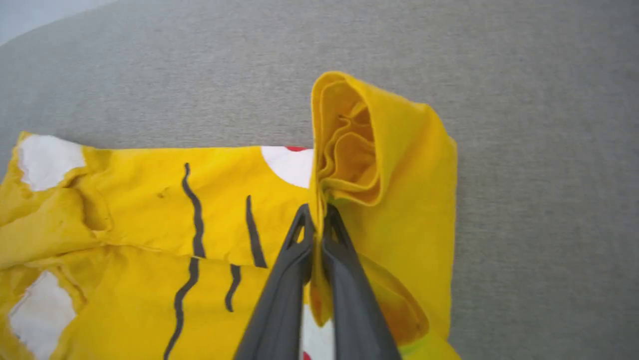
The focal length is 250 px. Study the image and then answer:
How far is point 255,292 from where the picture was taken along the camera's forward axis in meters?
0.14

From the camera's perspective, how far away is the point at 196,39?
24.7 centimetres

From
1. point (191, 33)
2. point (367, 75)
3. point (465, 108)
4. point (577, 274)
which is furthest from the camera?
point (191, 33)

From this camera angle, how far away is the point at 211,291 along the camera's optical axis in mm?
152

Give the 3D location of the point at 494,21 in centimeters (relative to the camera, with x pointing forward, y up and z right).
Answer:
(18.4, 12.1, 13.6)

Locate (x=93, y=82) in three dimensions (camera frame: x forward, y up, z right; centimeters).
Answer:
(25.8, 10.4, -24.4)

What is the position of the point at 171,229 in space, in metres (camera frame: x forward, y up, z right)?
(0.166, -0.035, -0.100)

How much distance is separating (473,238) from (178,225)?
185mm

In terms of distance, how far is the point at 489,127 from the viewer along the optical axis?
15.6cm

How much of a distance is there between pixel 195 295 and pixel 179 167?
8.8 cm

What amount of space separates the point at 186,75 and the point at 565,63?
0.987 feet

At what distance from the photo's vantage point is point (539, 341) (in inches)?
4.85

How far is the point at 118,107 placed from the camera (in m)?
0.23

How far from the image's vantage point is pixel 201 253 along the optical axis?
0.16 meters

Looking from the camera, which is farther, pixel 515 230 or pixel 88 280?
pixel 88 280

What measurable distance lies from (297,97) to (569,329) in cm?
21.6

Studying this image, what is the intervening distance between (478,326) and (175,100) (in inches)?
10.80

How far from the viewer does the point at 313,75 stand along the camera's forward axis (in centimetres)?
19.5

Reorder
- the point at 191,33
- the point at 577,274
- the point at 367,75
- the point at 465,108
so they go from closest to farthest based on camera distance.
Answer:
the point at 577,274
the point at 465,108
the point at 367,75
the point at 191,33

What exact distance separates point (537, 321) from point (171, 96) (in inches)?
12.02

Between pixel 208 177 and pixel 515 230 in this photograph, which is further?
pixel 208 177

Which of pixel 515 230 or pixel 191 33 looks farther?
pixel 191 33

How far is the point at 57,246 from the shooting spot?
0.17 metres
